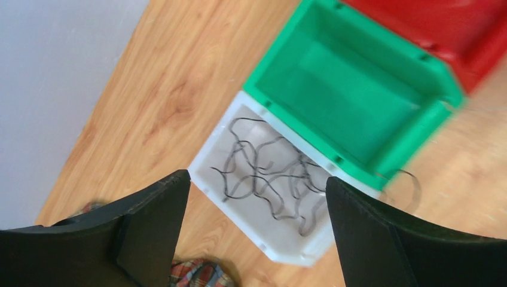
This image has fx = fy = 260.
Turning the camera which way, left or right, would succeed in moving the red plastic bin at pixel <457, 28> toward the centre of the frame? right
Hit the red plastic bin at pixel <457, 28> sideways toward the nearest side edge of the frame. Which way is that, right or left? right
